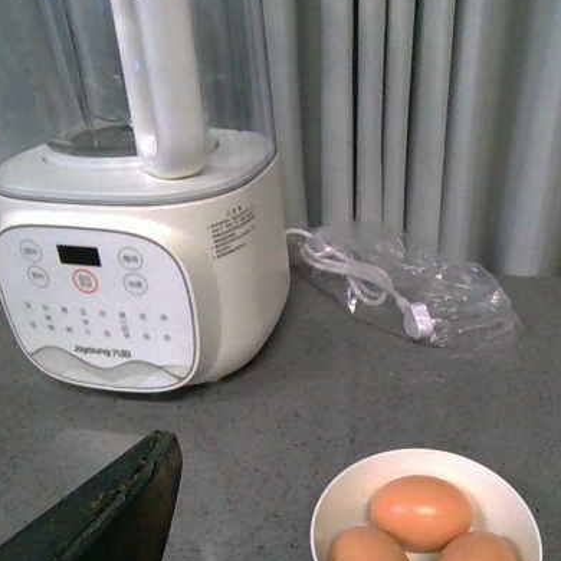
**Question:** In the approach direction, what's the distance between the fingertips and the white bowl at (327, 522)?
**Answer:** 6 inches

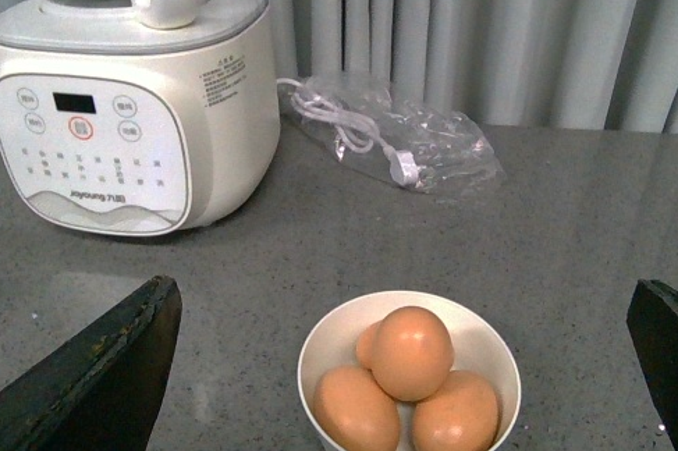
**Question:** In the approach direction, what's the distance between the fingertips and the white bowl at (503, 386)?
**Answer:** 5 inches

